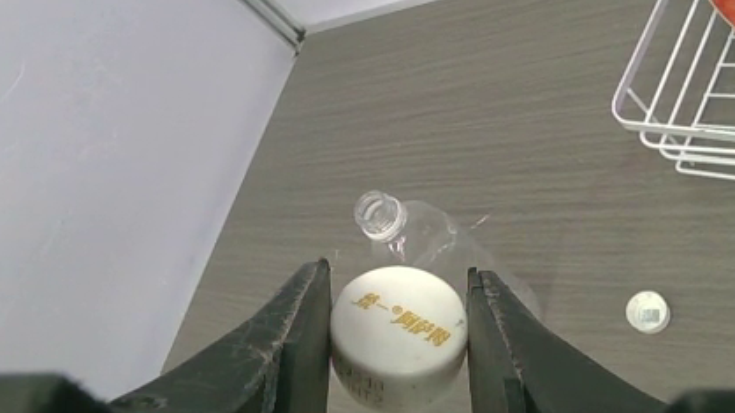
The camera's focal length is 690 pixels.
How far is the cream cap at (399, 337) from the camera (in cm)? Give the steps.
Real size: about 2.9 cm
Edges: (399, 266), (399, 412)
Size in pixels = 412 - 266 = 146 px
Depth = focal length * real size / size in pixels = 690 * 2.9 / 146 = 13.7 cm
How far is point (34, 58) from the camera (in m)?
0.825
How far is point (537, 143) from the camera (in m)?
0.677
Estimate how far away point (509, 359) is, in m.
0.094
